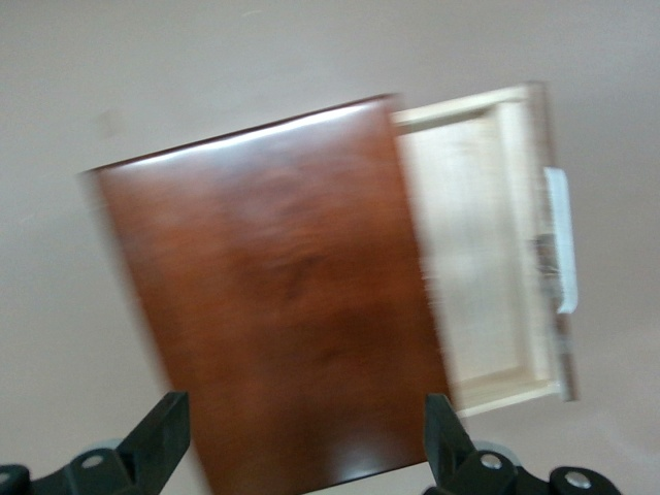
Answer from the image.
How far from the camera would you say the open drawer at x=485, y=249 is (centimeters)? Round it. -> 47 centimeters
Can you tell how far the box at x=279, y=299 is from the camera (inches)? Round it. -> 14 inches
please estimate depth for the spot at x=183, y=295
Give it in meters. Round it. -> 0.34 meters
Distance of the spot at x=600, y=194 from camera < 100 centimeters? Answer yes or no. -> yes
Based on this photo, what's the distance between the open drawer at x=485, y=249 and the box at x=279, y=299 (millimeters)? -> 257 millimeters
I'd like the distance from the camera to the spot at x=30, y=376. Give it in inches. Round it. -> 22 inches
